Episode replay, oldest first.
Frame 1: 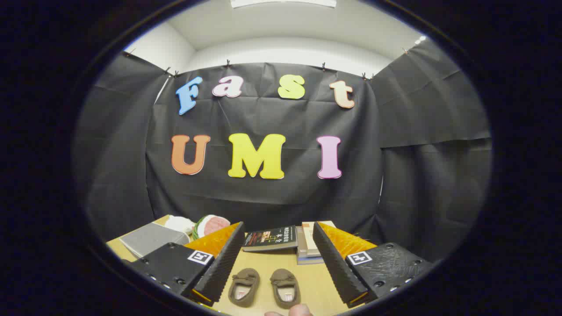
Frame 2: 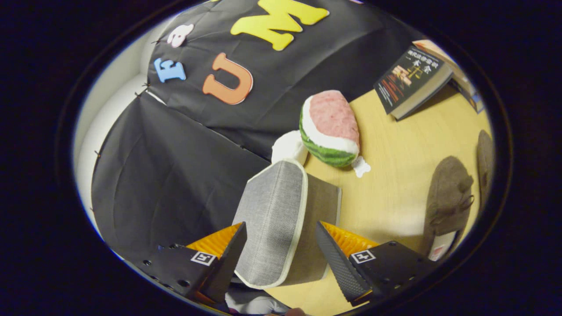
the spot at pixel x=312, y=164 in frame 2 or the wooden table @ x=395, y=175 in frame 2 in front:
the wooden table @ x=395, y=175 in frame 2
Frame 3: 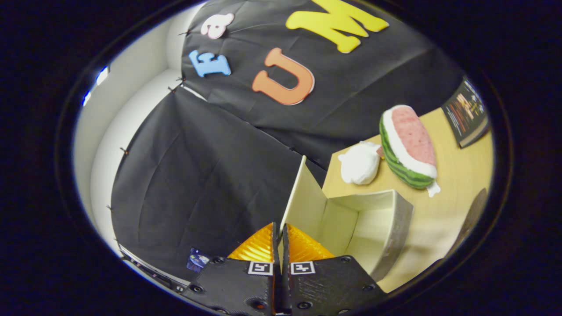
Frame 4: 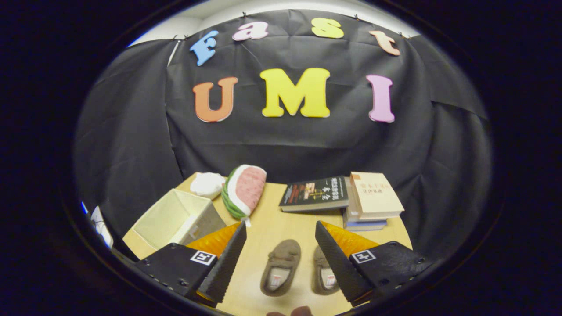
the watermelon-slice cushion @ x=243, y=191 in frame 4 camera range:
0.49m
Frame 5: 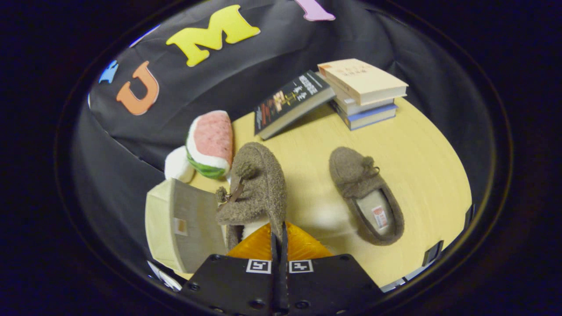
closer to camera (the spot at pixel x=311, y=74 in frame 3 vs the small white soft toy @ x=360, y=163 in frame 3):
the small white soft toy @ x=360, y=163 in frame 3
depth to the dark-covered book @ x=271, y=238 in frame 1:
0.54m
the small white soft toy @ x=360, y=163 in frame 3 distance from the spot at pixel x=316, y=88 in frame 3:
0.44m
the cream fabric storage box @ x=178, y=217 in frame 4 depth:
0.38m
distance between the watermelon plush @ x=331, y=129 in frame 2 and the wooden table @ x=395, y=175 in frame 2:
0.18m
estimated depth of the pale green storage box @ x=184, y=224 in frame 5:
0.22m
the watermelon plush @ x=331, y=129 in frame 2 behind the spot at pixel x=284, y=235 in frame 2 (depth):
0.12m
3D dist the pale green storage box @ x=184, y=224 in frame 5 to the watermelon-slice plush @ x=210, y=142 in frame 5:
0.26m
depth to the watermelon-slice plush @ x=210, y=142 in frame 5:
0.36m
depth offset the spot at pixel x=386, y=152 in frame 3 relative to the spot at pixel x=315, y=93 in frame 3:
-0.29m
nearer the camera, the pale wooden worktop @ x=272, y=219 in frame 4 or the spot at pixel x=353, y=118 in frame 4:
the pale wooden worktop @ x=272, y=219 in frame 4
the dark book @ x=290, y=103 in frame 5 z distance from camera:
0.36m
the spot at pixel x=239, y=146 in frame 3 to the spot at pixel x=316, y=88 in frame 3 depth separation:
0.36m
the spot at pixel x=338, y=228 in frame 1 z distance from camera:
0.84m
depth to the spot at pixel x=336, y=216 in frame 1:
0.85m
